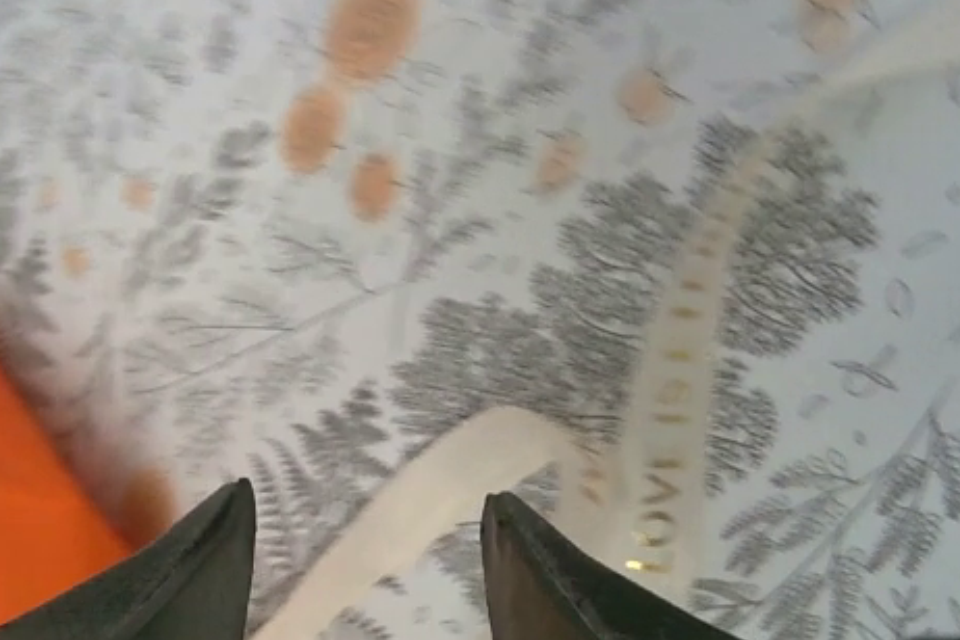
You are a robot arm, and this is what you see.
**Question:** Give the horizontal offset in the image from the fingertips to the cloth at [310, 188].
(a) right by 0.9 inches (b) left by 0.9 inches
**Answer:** (b) left by 0.9 inches

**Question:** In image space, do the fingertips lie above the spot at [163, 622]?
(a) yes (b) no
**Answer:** (a) yes

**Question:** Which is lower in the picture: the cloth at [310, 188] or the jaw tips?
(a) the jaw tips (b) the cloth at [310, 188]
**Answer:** (a) the jaw tips

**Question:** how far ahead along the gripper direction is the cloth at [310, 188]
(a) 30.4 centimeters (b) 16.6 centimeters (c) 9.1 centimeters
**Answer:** (b) 16.6 centimeters

